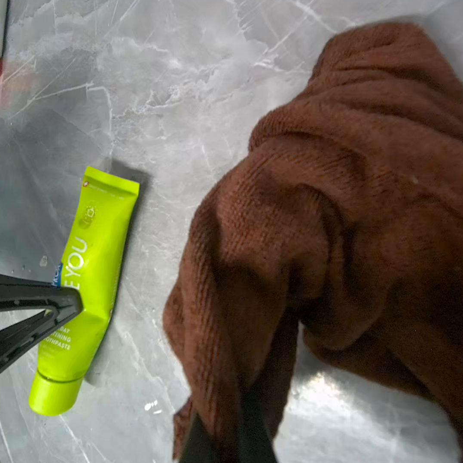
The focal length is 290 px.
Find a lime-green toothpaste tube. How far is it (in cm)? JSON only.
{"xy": [90, 261], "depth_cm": 17.7}
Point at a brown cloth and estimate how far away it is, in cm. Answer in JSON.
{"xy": [374, 230], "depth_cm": 9.7}
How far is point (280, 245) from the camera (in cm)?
8.8
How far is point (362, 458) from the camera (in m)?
0.115
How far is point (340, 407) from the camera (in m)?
0.119
